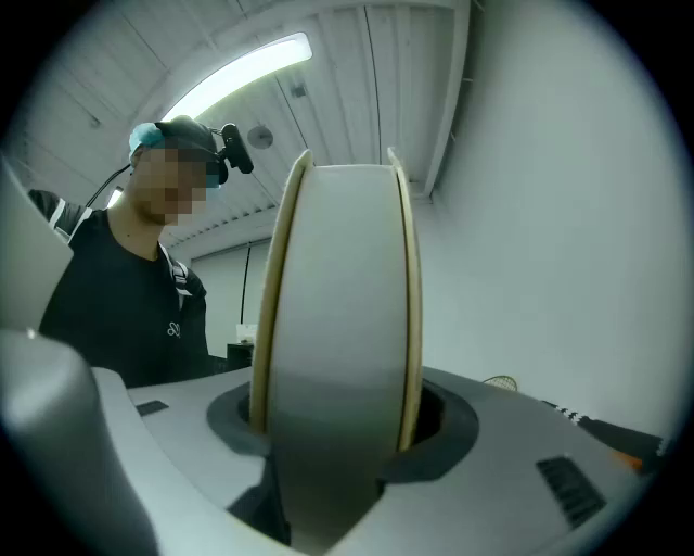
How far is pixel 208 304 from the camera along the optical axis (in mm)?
2231

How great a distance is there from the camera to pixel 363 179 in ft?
0.307

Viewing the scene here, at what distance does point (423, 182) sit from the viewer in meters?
1.917

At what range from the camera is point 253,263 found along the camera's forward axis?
2.318 meters

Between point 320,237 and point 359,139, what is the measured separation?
2039mm

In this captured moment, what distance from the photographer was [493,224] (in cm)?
97.9

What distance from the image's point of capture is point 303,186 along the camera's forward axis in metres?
0.093

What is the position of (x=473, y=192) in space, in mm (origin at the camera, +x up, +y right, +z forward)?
(779, 1159, 1172)

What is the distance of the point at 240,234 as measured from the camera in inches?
86.11

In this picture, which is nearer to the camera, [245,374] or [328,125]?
[245,374]

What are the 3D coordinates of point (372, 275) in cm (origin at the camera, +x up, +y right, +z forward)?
(0.1, 1.2, 7.7)

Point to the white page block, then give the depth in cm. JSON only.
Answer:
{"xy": [336, 349], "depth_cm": 6.8}

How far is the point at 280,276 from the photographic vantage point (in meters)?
0.077

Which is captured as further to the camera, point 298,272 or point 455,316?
point 455,316

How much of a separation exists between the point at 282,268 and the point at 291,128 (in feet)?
6.503

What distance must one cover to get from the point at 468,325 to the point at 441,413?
1730 mm

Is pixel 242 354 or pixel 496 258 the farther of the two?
pixel 242 354

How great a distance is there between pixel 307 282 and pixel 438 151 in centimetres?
213.0
